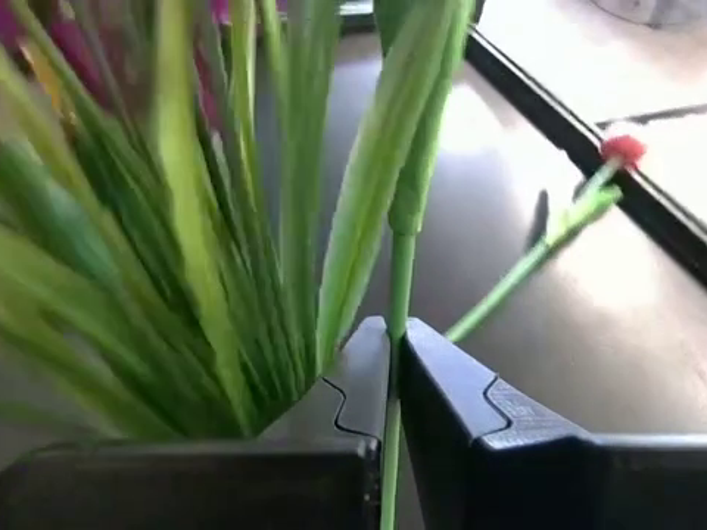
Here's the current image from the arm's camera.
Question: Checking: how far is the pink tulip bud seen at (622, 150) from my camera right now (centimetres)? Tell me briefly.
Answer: 38.1 cm, roughly.

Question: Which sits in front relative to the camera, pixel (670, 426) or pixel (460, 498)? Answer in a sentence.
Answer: Pretty sure it's pixel (460, 498).

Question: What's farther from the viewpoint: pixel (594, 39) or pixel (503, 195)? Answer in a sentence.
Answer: I'd go with pixel (594, 39).

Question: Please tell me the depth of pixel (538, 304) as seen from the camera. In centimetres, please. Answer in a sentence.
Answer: It's roughly 32.4 cm from the lens.

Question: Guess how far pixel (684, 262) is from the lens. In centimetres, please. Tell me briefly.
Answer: Close to 35.8 cm.

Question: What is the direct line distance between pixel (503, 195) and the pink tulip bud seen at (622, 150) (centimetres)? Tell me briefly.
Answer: 10.0 cm

